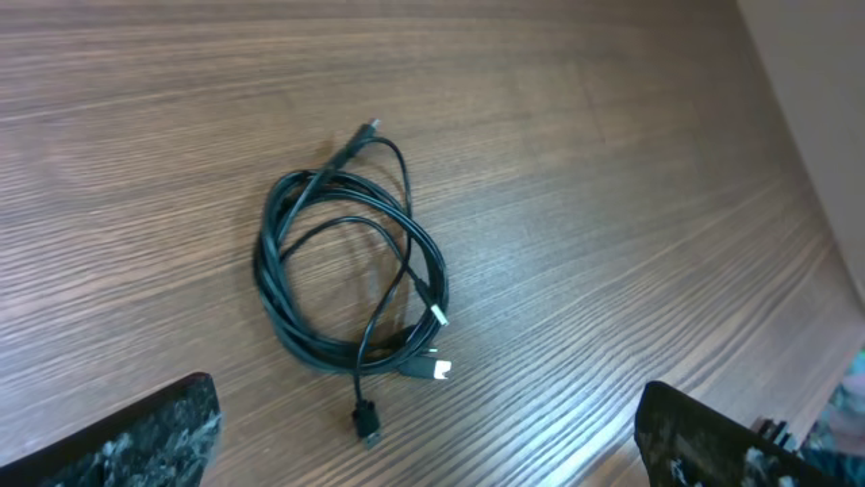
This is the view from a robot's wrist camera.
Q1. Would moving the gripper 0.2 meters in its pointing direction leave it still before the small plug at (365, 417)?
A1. No.

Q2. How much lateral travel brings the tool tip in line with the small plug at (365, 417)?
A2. Left 0.039 meters.

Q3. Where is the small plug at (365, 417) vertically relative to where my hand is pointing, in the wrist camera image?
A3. Down 0.132 meters.

